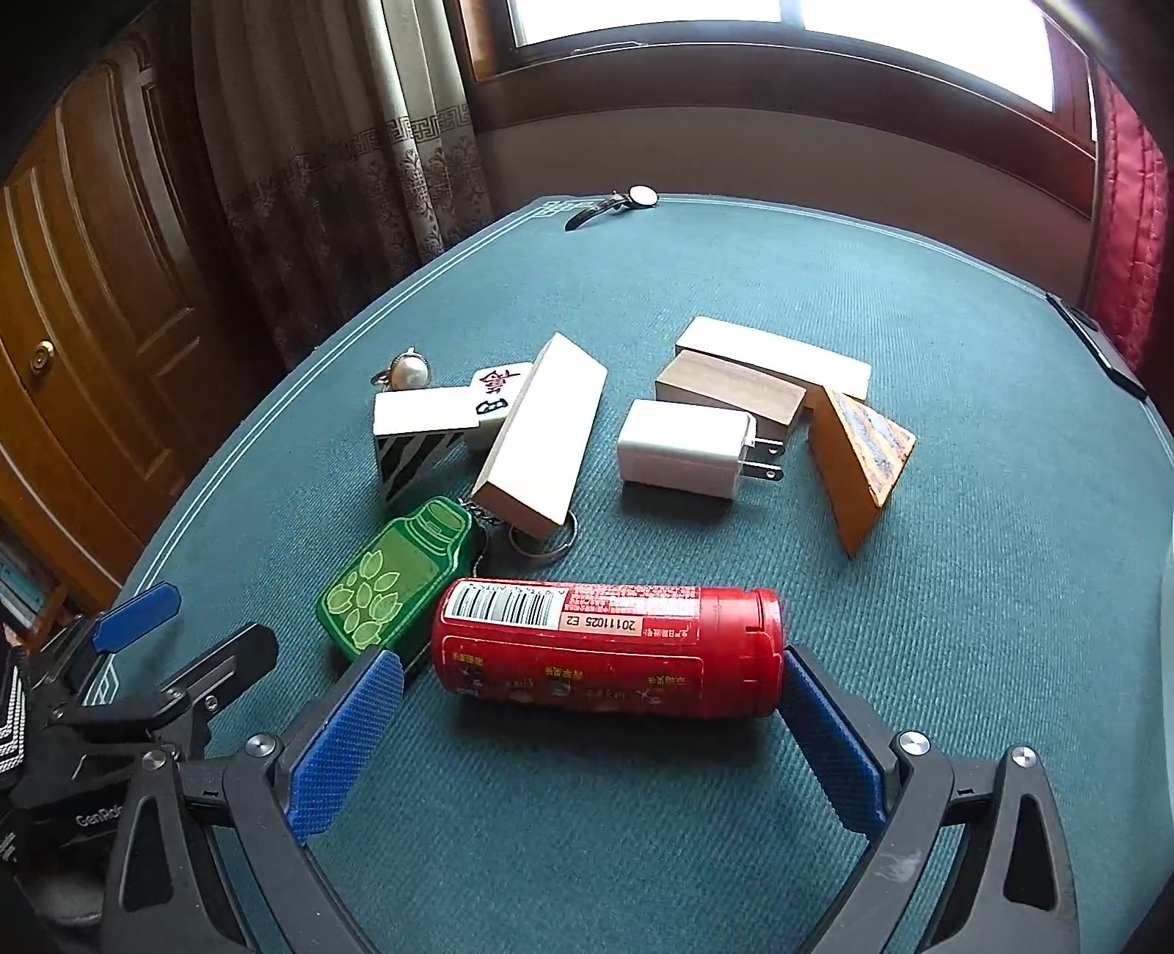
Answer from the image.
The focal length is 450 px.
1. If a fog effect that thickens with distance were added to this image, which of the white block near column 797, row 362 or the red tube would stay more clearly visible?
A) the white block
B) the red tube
B) the red tube
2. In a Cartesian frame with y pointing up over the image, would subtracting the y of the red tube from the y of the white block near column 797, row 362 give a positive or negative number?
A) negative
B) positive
B) positive
